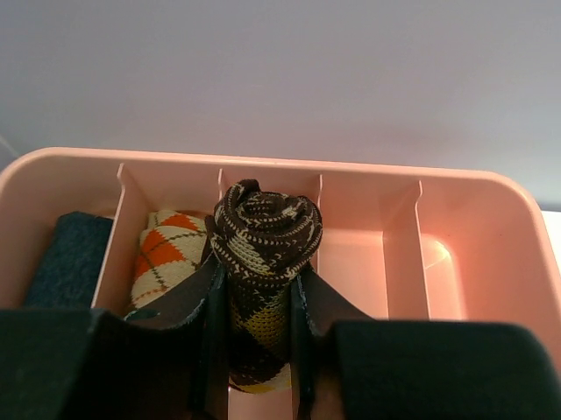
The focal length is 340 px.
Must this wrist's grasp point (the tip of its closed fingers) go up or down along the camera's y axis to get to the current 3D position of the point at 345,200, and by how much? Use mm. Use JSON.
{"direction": "up", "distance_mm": 25}

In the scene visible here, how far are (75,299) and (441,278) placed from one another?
242 mm

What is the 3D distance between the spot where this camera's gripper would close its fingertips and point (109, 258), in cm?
9.7

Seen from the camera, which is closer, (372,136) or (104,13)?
(104,13)

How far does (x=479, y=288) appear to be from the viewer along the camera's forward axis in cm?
23.1

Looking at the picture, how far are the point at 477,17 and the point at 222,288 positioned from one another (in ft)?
0.497

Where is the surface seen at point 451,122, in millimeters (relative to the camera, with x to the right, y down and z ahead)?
(103, -53, 203)

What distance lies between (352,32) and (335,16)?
1.2 cm

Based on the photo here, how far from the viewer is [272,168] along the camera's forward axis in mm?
200

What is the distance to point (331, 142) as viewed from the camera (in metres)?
0.231

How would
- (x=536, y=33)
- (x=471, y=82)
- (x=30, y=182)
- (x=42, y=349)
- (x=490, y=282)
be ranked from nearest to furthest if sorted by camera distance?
(x=42, y=349), (x=536, y=33), (x=471, y=82), (x=30, y=182), (x=490, y=282)

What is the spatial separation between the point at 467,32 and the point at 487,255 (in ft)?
0.462

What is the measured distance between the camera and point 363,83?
182 millimetres

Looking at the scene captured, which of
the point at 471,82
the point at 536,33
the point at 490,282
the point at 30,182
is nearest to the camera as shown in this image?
the point at 536,33

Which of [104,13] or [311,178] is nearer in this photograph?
[104,13]

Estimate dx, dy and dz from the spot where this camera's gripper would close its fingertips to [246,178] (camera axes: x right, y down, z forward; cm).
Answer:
(-1.4, -3.8, 5.8)

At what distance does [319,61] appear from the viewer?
0.171 metres

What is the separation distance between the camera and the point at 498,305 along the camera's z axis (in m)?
0.214

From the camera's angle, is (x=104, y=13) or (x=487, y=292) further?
(x=487, y=292)

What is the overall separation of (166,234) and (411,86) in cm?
16.3

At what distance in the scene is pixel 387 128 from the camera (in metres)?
0.212

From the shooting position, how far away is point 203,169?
0.201 m

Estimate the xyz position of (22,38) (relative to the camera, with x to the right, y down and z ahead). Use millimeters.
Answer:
(-131, -89, 173)

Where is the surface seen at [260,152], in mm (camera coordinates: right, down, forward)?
(-13, -43, 249)

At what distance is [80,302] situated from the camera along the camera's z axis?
0.195 metres

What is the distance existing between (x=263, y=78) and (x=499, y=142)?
0.154 meters

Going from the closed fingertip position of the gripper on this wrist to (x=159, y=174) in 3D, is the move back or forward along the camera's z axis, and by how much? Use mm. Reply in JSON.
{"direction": "forward", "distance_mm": 55}
